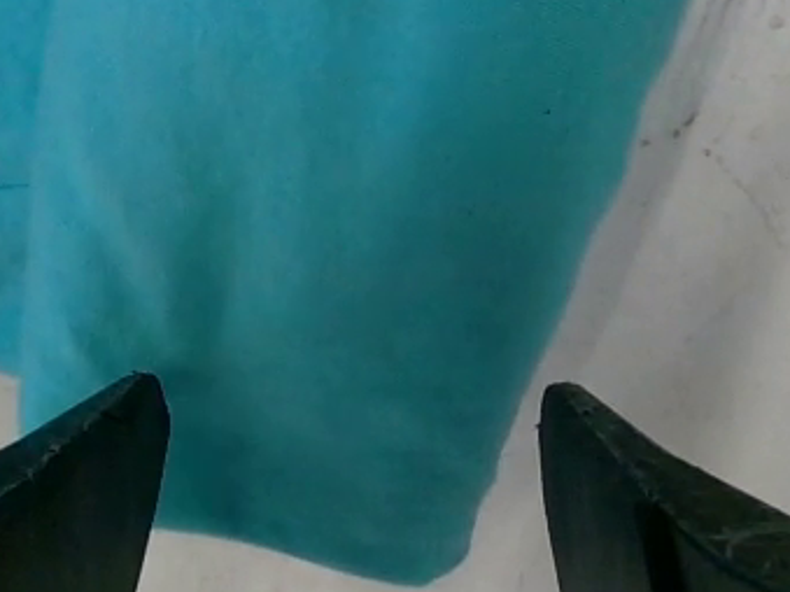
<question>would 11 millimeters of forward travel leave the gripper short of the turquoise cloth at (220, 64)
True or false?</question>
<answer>True</answer>
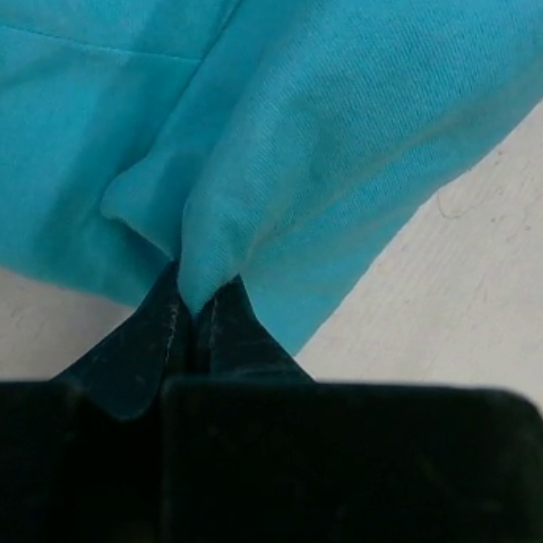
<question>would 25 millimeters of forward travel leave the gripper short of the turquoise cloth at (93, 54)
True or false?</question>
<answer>True</answer>
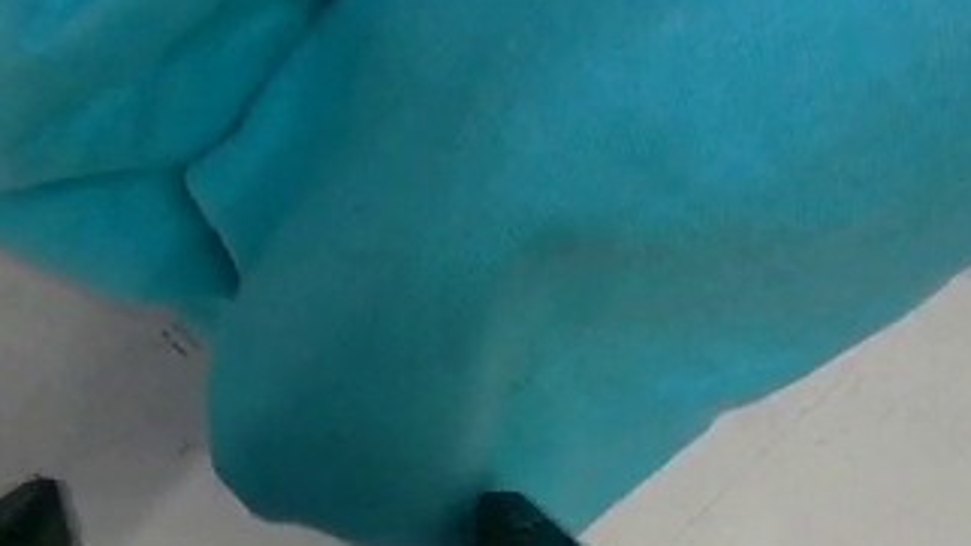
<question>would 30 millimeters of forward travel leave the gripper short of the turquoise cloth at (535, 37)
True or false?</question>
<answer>False</answer>
